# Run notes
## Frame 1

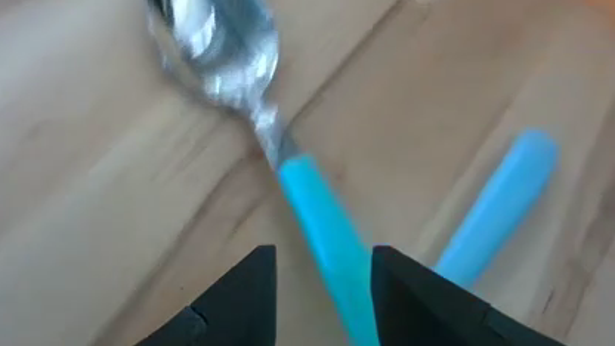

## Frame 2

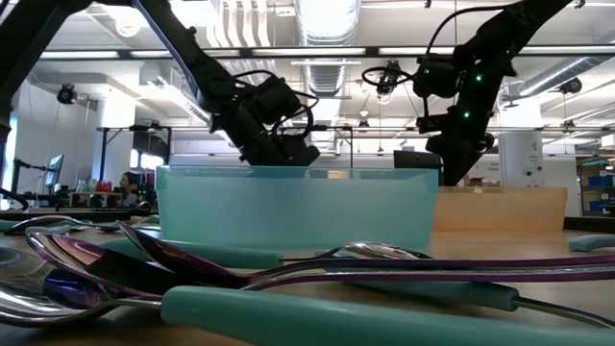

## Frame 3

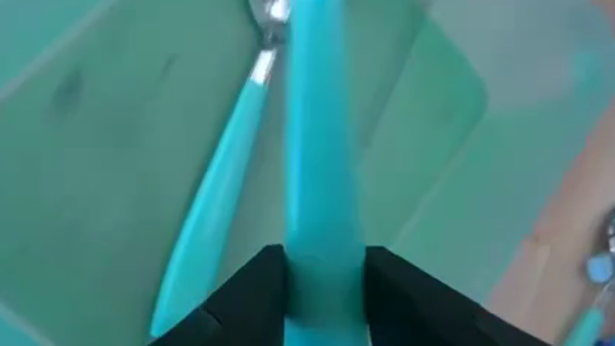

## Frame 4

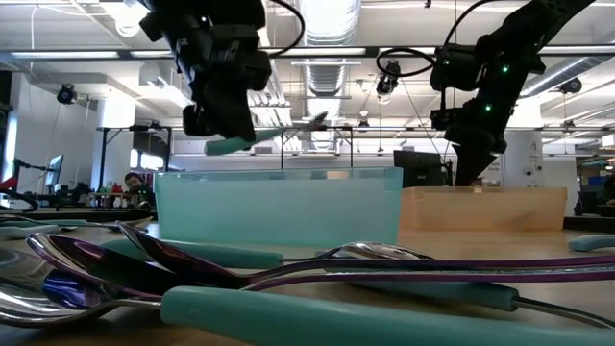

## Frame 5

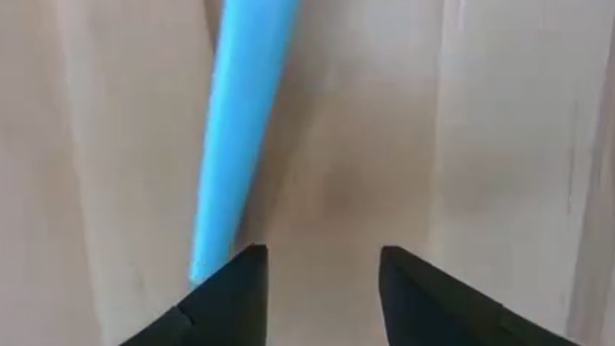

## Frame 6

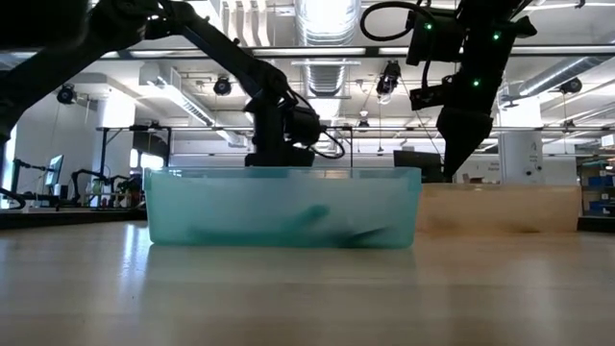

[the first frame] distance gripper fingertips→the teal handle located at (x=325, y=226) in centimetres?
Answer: Approx. 3.0 cm.
